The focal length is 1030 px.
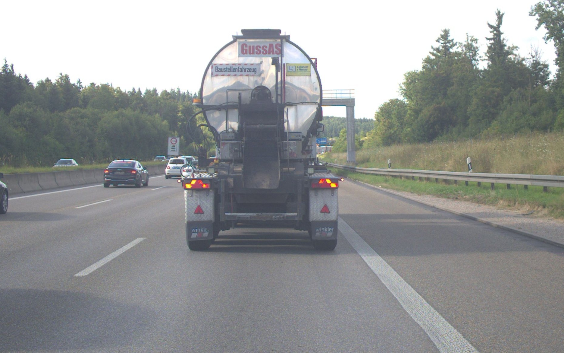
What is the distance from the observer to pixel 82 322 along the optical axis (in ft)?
31.1

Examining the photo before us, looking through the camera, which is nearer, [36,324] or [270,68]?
[36,324]

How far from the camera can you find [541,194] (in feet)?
95.4

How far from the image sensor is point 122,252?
53.3 feet

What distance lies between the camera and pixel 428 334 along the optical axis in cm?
883

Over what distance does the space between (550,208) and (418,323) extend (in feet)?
59.0

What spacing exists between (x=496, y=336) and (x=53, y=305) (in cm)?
455

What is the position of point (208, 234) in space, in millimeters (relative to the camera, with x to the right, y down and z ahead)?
(-1131, 896, 15993)

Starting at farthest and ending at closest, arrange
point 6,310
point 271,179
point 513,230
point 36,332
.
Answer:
1. point 513,230
2. point 271,179
3. point 6,310
4. point 36,332

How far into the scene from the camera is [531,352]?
809 centimetres

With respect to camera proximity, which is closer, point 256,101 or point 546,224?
point 256,101

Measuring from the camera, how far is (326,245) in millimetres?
16265

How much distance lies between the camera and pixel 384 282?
12.4 m

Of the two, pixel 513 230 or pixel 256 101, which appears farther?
pixel 513 230

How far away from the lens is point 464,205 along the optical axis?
31934 millimetres

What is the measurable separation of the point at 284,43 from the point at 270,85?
0.71 m

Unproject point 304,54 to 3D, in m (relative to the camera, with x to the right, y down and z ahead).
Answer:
(0.36, -1.94, 16.56)

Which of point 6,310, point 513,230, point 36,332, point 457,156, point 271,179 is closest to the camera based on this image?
point 36,332

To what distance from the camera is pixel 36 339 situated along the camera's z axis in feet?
28.0

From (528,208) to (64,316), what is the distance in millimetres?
20596

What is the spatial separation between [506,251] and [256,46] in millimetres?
5224

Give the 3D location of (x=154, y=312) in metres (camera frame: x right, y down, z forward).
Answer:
(-1.27, 1.34, 10.25)

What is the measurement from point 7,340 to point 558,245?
12.0 meters
